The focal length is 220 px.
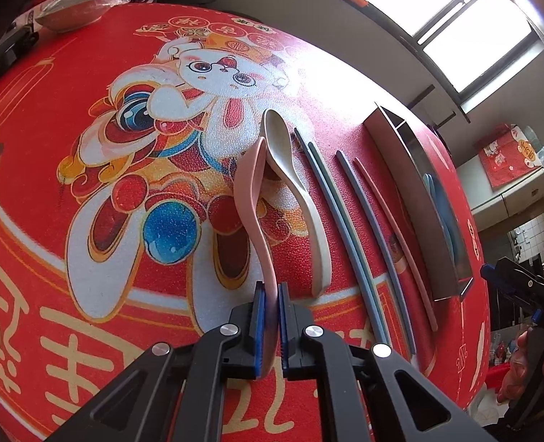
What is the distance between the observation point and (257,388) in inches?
4.00

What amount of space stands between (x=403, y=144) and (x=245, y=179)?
0.221 m

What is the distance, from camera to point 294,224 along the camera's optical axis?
158 millimetres

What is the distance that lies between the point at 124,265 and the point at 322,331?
0.104 m

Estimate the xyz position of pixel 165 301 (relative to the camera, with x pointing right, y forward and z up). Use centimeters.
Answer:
(-5.7, 10.3, -4.3)

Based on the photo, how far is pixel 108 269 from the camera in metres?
0.095

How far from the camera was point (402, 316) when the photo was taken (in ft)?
0.561

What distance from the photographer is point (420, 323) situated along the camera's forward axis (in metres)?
0.181

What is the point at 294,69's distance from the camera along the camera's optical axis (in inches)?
10.95

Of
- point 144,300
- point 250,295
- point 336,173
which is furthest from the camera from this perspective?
point 336,173

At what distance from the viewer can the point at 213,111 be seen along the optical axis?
0.172 m

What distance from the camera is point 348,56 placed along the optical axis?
3.053 ft

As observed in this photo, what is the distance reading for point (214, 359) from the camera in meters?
0.060

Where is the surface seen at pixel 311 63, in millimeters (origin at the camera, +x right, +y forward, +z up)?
(72, 321, 284)

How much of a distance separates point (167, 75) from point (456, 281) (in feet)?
1.231

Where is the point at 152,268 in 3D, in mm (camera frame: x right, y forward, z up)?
(-66, 107, -25)

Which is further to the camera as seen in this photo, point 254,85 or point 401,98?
point 401,98

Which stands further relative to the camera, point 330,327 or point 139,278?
point 330,327

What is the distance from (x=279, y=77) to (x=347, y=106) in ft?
0.376

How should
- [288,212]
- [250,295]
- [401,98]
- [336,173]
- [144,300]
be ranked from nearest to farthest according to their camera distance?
[144,300], [250,295], [288,212], [336,173], [401,98]

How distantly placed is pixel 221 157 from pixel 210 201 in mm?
39

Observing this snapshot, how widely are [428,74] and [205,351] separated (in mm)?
1626

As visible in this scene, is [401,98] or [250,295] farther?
[401,98]
